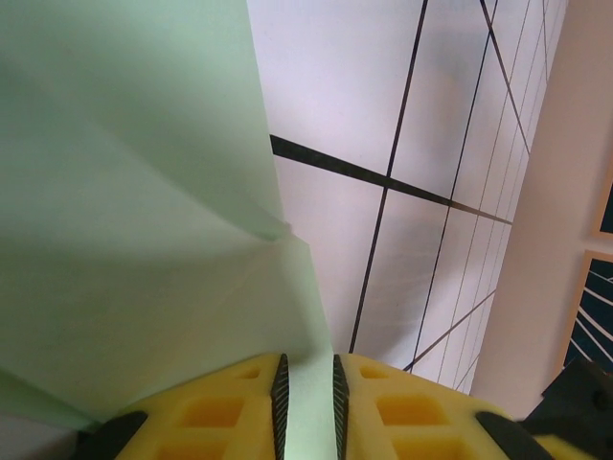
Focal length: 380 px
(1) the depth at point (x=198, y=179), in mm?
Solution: roughly 69 mm
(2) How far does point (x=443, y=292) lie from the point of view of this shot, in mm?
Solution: roughly 262 mm
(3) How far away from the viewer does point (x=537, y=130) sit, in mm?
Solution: roughly 585 mm
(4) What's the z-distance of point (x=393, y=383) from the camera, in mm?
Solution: roughly 74 mm
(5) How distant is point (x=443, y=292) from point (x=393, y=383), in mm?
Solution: roughly 205 mm
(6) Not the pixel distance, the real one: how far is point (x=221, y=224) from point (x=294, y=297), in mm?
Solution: roughly 34 mm
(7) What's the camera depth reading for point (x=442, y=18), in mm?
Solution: roughly 149 mm
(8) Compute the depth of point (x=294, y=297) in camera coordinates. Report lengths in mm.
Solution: roughly 100 mm
